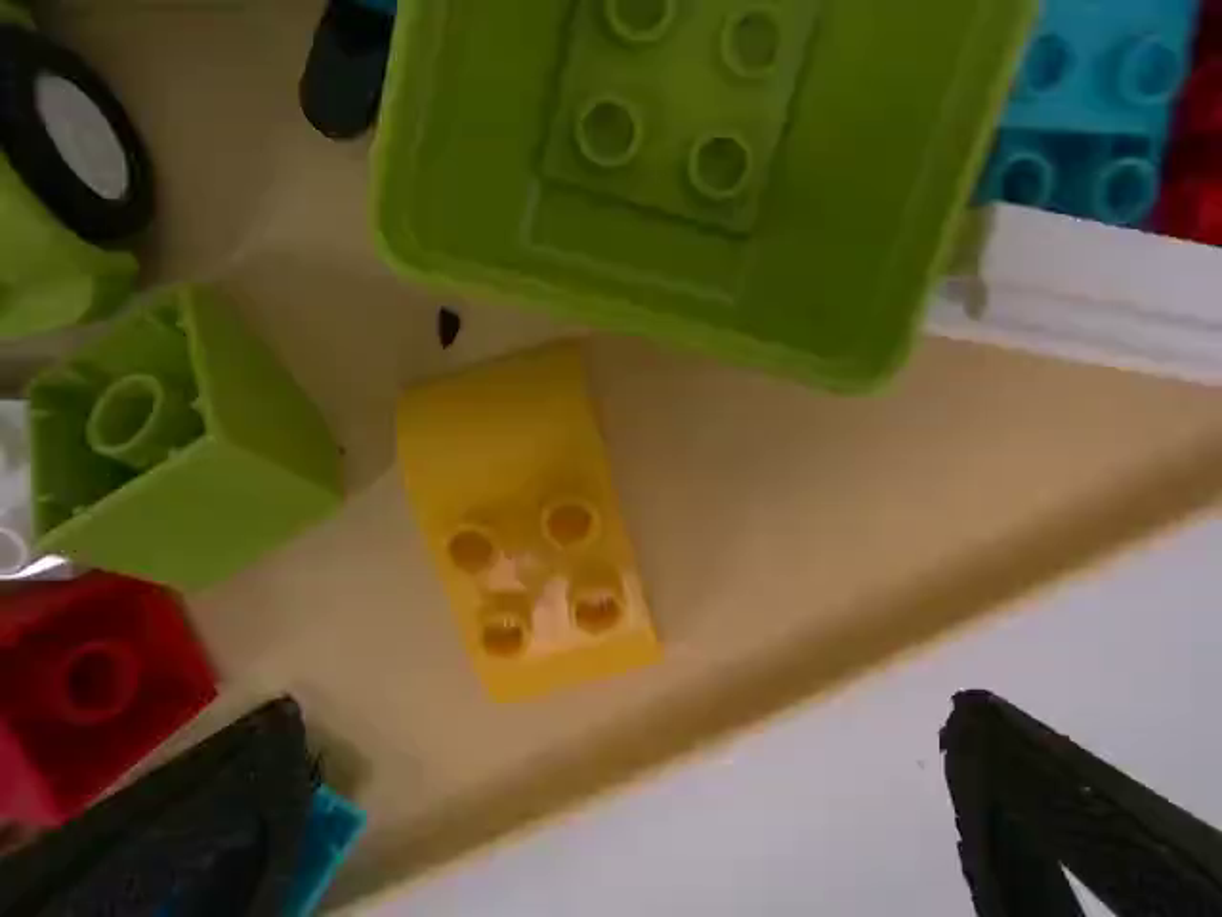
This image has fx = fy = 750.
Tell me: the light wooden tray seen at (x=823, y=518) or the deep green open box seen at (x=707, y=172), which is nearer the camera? The deep green open box
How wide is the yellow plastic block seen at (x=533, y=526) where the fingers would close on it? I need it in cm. 3.1 centimetres
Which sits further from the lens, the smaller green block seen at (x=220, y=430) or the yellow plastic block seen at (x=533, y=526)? The yellow plastic block
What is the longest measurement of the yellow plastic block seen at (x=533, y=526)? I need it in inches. 2.3 inches
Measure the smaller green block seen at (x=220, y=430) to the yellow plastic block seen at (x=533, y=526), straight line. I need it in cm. 4.8 centimetres
